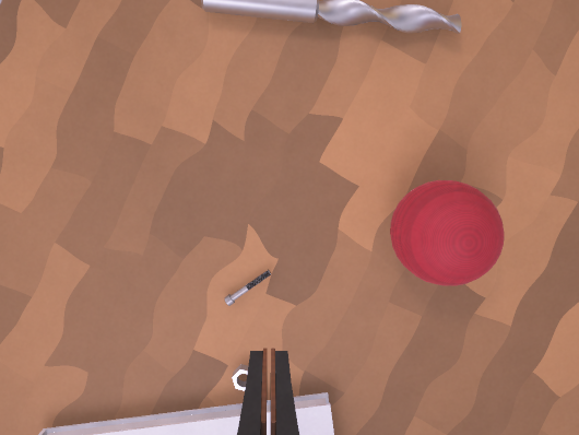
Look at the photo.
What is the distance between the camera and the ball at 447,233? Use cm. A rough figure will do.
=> 15 centimeters
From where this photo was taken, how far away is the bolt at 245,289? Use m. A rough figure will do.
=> 0.19 meters
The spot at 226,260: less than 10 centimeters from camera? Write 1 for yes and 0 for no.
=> 0
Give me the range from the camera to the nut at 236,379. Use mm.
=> 195 millimeters
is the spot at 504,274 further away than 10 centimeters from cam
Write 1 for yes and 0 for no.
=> 1
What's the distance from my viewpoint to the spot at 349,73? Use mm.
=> 181 millimeters
